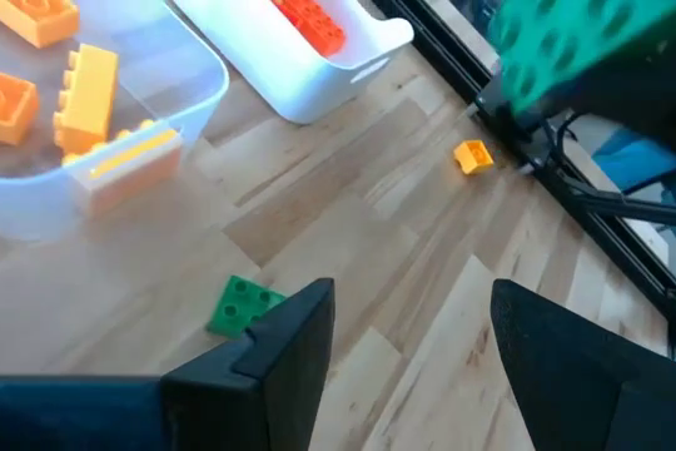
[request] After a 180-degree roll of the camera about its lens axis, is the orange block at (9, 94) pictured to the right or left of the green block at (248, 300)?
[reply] Right
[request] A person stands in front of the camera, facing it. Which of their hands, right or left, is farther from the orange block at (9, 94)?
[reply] Left
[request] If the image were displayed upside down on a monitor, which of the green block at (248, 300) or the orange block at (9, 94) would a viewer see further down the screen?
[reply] The orange block
